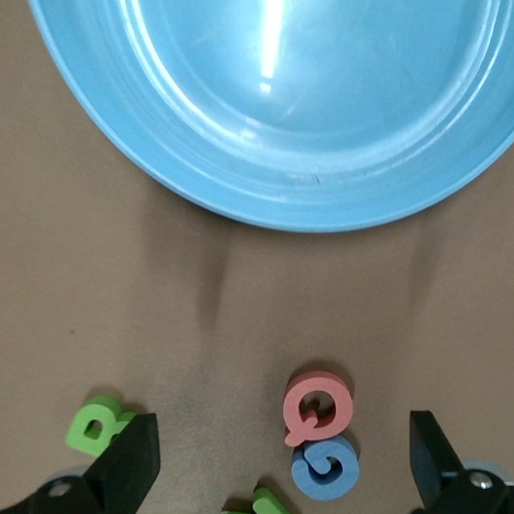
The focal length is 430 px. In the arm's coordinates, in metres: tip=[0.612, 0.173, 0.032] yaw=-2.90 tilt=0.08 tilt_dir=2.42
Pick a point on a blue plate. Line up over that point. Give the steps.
Blue plate: pixel (317, 115)
Where the gripper would land: (285, 380)
Error right in the picture ≈ 0.016 m
Error up in the picture ≈ 0.116 m
Picture right, in the arm's axes = (cos(yaw), sin(yaw)) = (cos(-2.90), sin(-2.90)) = (-0.971, -0.239)
Picture up, in the arm's axes = (-sin(yaw), cos(yaw)) = (0.239, -0.971)
Move = error right × picture right + error up × picture up = 0.016 × (-0.971, -0.239) + 0.116 × (0.239, -0.971) = (0.012, -0.116) m
New position = tip + move = (0.612, 0.173) + (0.012, -0.116) = (0.624, 0.057) m
Distance to move = √(0.012² + (-0.116)²) = 0.117 m
Lined up to begin with (within 0.02 m)? 0.117 ≥ 0.02, so no
